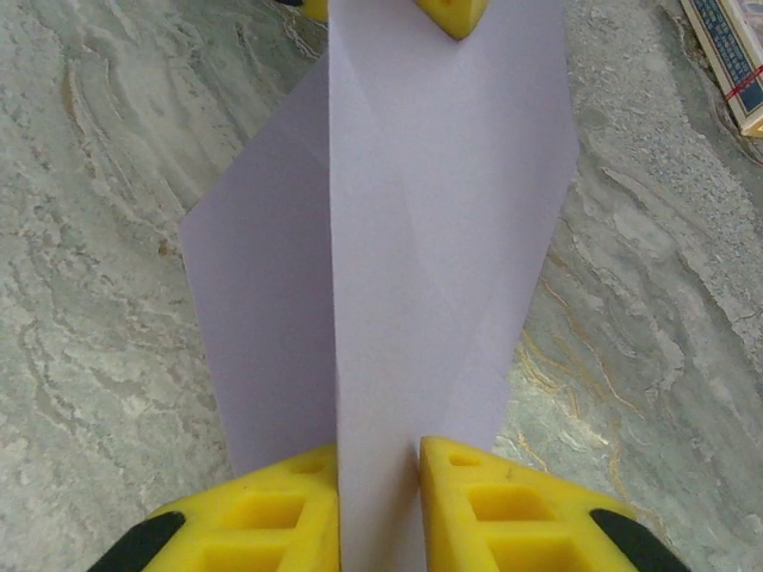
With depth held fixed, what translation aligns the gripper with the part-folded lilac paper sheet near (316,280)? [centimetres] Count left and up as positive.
[+1.9, +2.0]
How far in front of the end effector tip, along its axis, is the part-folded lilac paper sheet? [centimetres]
4.3
